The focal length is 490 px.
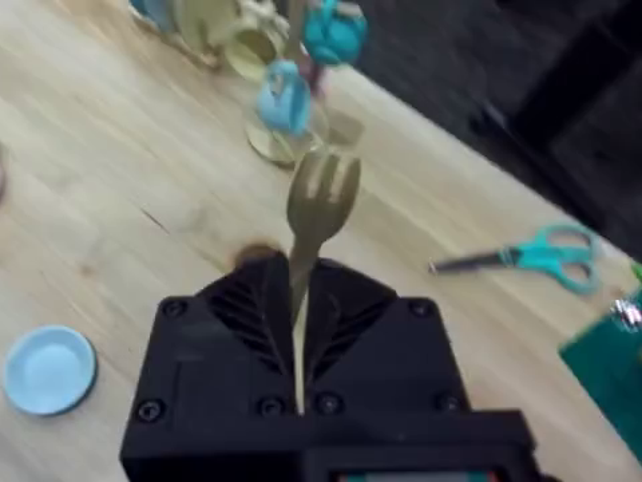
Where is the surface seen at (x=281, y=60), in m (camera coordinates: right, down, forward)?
(-0.037, -0.168, 0.452)

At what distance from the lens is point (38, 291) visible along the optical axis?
0.472 meters

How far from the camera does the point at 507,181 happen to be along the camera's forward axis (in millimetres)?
608

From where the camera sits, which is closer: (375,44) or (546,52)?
(375,44)

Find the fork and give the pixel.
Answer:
[316, 229]

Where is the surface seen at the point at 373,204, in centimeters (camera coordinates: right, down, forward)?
(6.0, -4.3, 56.7)

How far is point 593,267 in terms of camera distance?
1.886ft

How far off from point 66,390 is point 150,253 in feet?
0.494

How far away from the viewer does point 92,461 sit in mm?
428

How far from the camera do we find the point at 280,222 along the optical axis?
54.0 cm

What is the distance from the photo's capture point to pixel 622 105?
1.830 meters

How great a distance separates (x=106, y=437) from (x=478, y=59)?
1811mm

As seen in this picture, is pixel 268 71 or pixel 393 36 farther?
pixel 393 36

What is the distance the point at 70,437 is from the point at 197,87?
401mm

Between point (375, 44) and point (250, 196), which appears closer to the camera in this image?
point (250, 196)

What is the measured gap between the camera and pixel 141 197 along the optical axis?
524mm

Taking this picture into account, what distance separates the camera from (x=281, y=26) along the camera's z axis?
0.433 m

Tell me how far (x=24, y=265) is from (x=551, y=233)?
1.891ft
